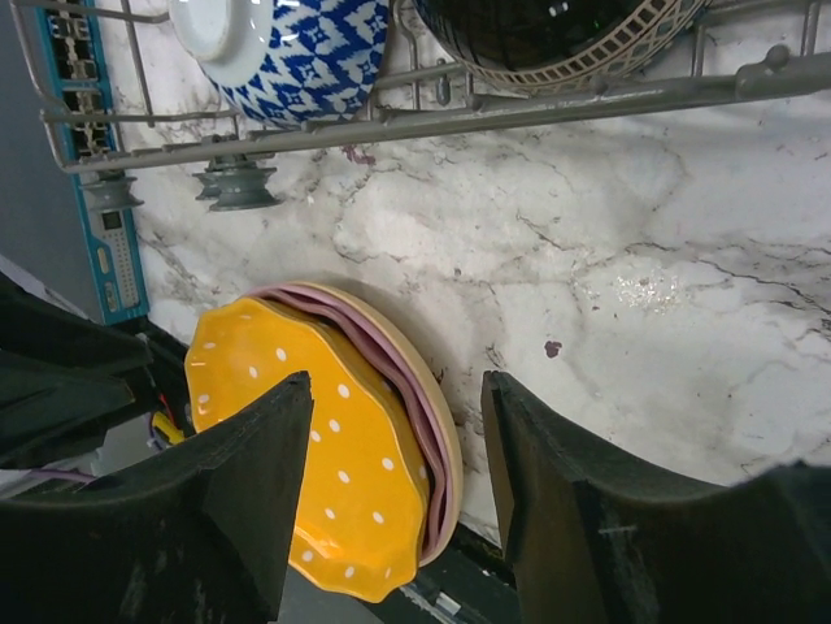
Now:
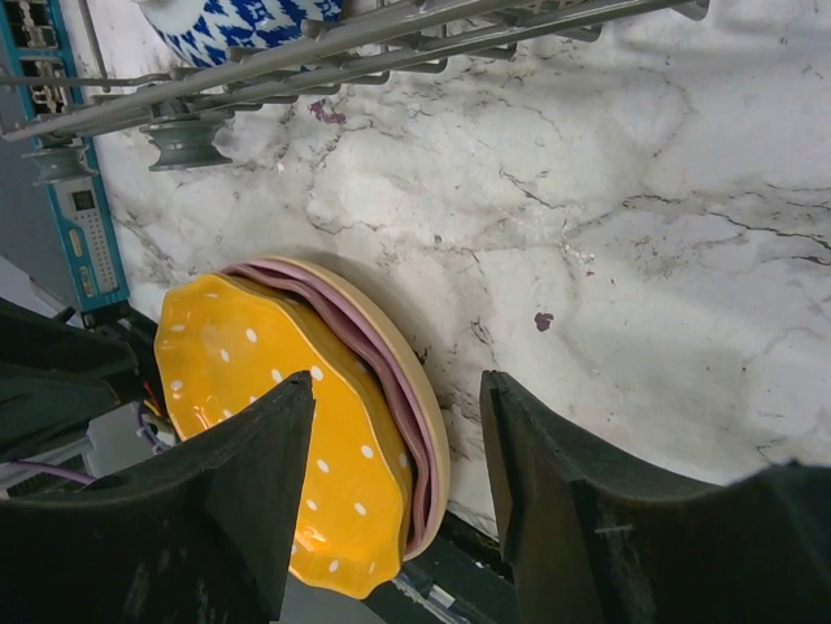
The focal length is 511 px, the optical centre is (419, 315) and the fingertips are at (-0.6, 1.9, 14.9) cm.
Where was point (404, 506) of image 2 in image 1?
[422, 515]
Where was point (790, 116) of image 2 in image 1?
[767, 184]
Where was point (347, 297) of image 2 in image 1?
[371, 320]
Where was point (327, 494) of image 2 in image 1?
[346, 503]
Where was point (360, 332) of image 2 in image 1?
[385, 354]
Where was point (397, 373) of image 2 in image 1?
[418, 392]
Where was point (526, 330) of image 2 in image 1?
[536, 356]
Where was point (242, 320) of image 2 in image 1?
[273, 340]
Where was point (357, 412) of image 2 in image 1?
[382, 427]
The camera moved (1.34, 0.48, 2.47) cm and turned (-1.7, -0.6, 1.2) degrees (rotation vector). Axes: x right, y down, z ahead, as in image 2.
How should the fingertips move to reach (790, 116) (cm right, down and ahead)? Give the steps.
In image 1: (767, 184)
Lens distortion: small
Corrected for the turn = (767, 184) rotated by (1.7, 0.6, -1.2) degrees = (775, 159)
Parallax in y = 159 - 116 = 43 px
Pixels from centre = 159 - 315 = -156 px
Depth = (focal length × move down - pixels from centre × move ahead) / parallax = (511 × 0.48 - (-156) × 2.47) / 43 = (245.28 - (-385.32)) / 43 = 630.6 / 43 = 14.7 cm
Right of the camera = (x - centre x) × depth / focal length = (790 - 419) × 14.7 / 511 = 10.7 cm
Down from the camera = (y - centre y) × depth / focal length = (116 - 315) × 14.7 / 511 = -5.7 cm
From the fingertips = (right, down, depth) - fingertips = (10.7, -5.7, 14.7) - (-0.6, 1.9, 14.9) = (11.3, -7.6, -0.2) cm
Between the fingers? no
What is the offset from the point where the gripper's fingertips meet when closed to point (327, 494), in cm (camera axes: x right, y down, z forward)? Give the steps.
In image 1: (346, 503)
Lens distortion: small
Corrected for the turn = (346, 503) rotated by (1.7, 0.6, -1.2) degrees = (356, 487)
Parallax in x = 356 - 327 = 29 px
Pixels from centre = 356 - 419 = -63 px
Depth = (focal length × move right - pixels from centre × move ahead) / parallax = (511 × 1.34 - (-63) × 2.47) / 29 = (684.74 - (-155.61)) / 29 = 840.35 / 29 = 29.0 cm
Right of the camera = (x - centre x) × depth / focal length = (327 - 419) × 29.0 / 511 = -5.2 cm
Down from the camera = (y - centre y) × depth / focal length = (494 - 315) × 29.0 / 511 = 10.2 cm
From the fingertips = (right, down, depth) - fingertips = (-5.2, 10.2, 29.0) - (-0.6, 1.9, 14.9) = (-4.6, 8.3, 14.1) cm
Between the fingers? no
